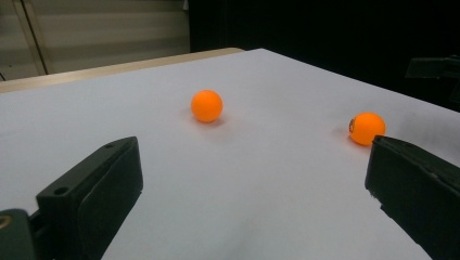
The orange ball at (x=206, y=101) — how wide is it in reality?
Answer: Approx. 0.038 metres
